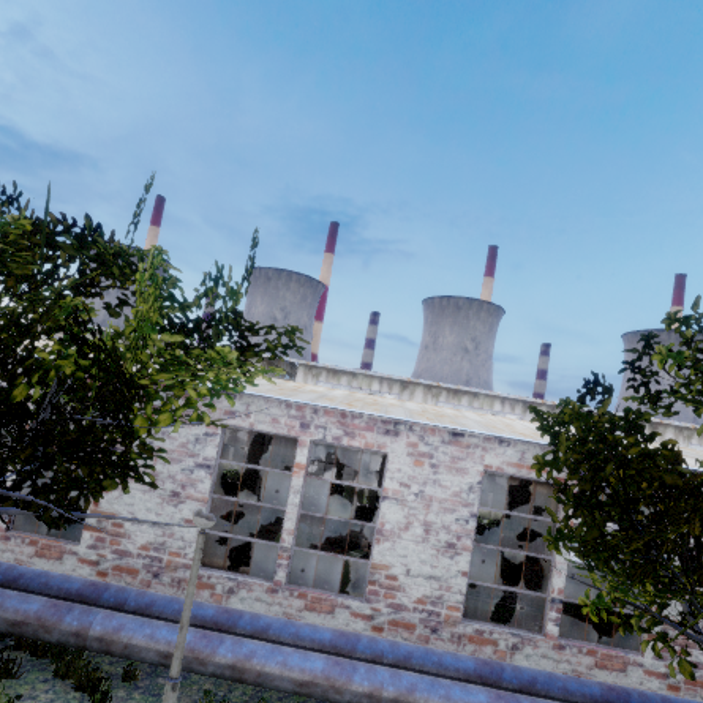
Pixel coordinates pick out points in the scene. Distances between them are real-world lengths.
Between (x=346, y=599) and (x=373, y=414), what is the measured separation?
3.92m

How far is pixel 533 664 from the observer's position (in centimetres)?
990

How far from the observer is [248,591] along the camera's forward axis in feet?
34.3

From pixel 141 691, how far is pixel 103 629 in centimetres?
144

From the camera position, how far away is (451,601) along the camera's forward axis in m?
10.2

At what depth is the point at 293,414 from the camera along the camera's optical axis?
1098cm

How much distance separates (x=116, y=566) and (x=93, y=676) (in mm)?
3323

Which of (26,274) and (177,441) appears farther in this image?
(177,441)

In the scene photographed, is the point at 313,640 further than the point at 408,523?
No

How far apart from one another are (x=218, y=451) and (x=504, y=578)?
12349 mm

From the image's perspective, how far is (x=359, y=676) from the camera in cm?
706

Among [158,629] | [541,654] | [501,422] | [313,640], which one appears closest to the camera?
[158,629]

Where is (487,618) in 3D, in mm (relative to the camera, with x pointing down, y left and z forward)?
(6123, -3085, 11104)

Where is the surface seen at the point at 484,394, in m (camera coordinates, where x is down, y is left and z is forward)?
(3.00, -8.66, 32.69)

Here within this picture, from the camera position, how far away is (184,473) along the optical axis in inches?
430

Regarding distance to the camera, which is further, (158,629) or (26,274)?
(158,629)

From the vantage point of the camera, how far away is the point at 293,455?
22997mm

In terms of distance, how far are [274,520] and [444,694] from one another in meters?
15.0

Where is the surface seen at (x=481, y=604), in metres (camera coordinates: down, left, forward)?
(5.88, -2.98, 11.28)

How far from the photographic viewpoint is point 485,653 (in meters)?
9.98

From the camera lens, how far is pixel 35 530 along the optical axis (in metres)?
12.4

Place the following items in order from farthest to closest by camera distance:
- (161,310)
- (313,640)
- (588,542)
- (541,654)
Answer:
(541,654)
(313,640)
(161,310)
(588,542)

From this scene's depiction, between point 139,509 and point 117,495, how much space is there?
1.94 ft
